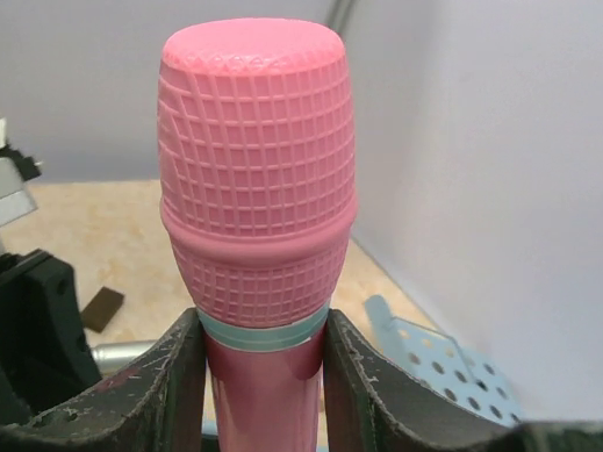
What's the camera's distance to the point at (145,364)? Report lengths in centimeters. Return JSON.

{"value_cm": 9.6}

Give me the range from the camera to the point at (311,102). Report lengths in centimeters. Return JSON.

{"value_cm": 9.4}

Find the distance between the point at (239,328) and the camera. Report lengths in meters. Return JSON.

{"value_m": 0.117}

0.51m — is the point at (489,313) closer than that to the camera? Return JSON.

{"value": false}

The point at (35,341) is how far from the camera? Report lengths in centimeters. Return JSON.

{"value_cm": 22.9}

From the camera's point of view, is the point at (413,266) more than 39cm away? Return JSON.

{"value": true}

